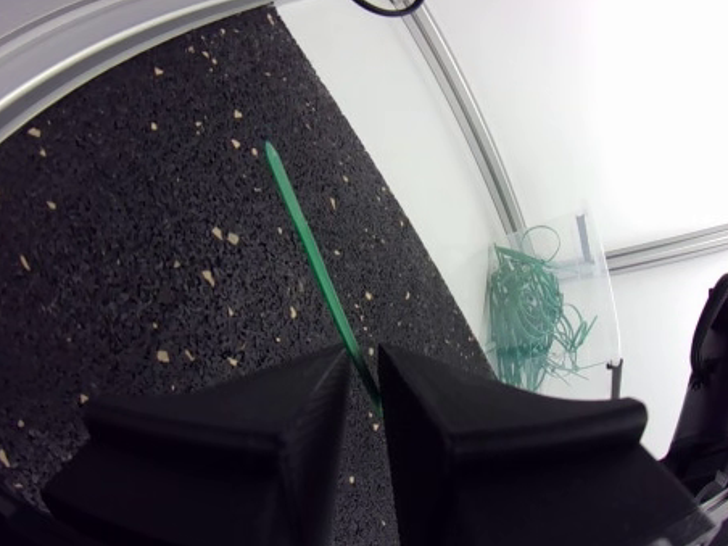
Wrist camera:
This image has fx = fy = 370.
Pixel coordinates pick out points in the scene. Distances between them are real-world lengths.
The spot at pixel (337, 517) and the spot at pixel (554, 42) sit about 0.664 metres from each other.
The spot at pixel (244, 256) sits 0.162 metres from the camera.
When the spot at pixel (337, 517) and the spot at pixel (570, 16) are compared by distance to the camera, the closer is the spot at pixel (337, 517).
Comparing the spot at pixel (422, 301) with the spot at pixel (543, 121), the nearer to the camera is the spot at pixel (422, 301).
